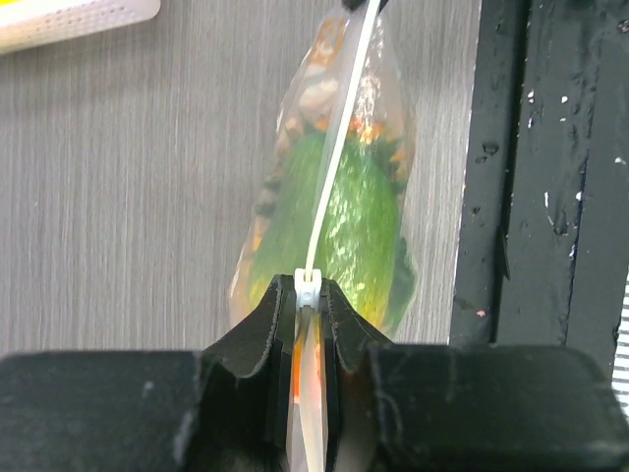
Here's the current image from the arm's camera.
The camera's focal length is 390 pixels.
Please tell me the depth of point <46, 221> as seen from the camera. 40.4cm
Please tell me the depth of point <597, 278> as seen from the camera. 34.1cm
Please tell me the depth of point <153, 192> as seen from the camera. 38.9cm
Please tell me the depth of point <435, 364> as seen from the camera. 3.3cm
